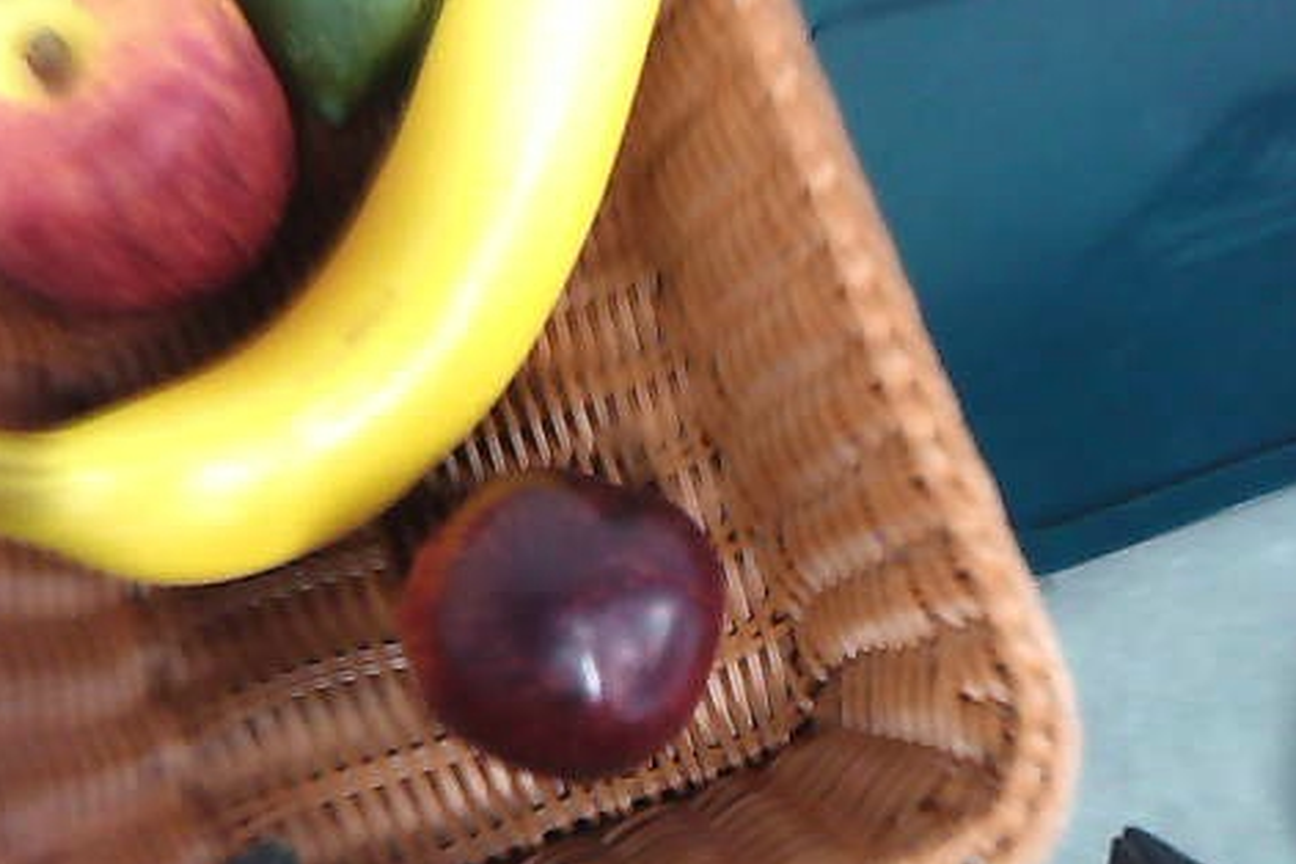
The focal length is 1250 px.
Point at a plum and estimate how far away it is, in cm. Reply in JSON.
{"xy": [565, 620], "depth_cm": 21.3}
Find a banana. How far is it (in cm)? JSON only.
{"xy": [361, 323], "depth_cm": 23.5}
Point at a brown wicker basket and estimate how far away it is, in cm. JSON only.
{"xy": [909, 601], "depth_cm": 25.0}
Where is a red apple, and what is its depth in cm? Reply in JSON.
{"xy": [70, 97], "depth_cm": 21.1}
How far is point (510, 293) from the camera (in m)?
0.238
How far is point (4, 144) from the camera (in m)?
0.208
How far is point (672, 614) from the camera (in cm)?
21.9
